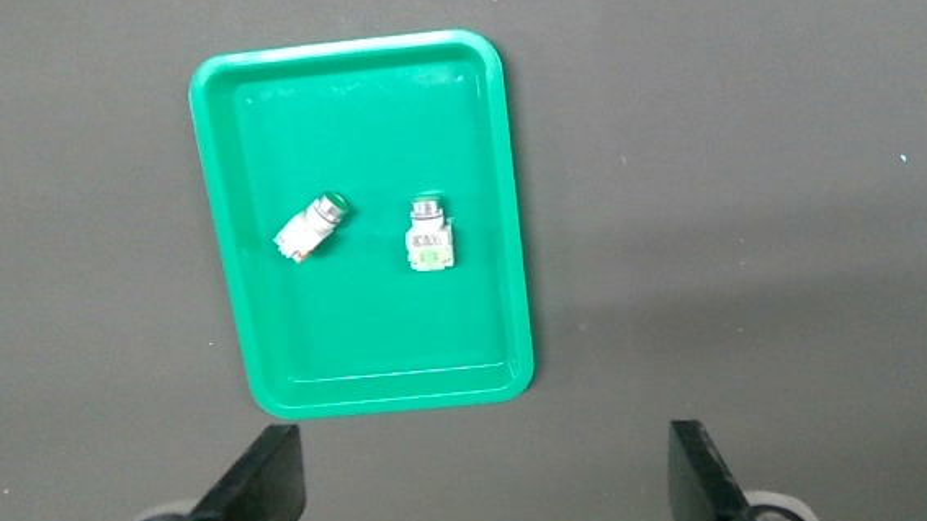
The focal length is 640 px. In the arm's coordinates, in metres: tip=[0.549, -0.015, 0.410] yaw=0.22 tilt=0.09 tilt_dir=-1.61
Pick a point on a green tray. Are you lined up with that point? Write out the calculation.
Green tray: pixel (383, 121)
Going straight down, the gripper lands at: (528, 212)
Gap right in the picture: about -0.126 m
Gap up in the picture: about 0.083 m
Picture right, in the arm's axes = (cos(yaw), sin(yaw)) = (cos(0.22), sin(0.22)) = (0.976, 0.218)
Picture up, in the arm's axes = (-sin(yaw), cos(yaw)) = (-0.218, 0.976)
Move = gap right * picture right + gap up * picture up = -0.126 * (0.976, 0.218) + 0.083 * (-0.218, 0.976) = (-0.141, 0.054) m
New position = tip + move = (0.549, -0.015) + (-0.141, 0.054) = (0.408, 0.039) m
Distance to move = sqrt((-0.141)^2 + 0.054^2) = 0.151 m
Lined up (within 0.02 m)? 0.151 >= 0.02, so no
